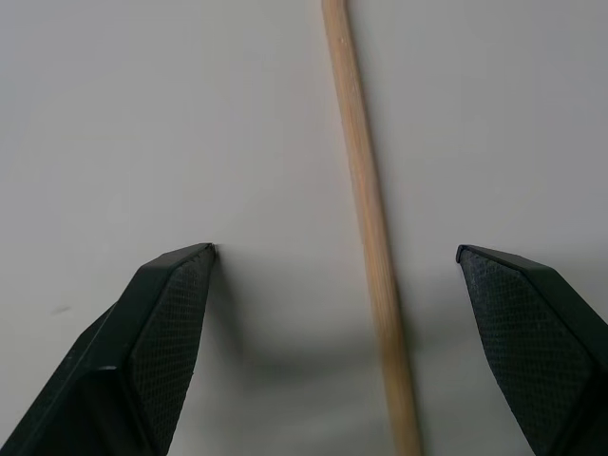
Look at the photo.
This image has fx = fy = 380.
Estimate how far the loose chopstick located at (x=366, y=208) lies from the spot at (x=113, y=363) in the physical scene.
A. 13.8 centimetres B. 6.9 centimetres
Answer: B
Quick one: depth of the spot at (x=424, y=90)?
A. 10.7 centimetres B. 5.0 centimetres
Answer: A
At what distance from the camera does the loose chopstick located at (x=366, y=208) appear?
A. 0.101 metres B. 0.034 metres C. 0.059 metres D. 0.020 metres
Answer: A
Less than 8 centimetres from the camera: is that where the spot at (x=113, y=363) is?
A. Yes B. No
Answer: A
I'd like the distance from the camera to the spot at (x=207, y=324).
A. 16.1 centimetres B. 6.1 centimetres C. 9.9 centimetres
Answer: C
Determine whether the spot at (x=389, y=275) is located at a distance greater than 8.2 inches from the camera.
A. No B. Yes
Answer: A
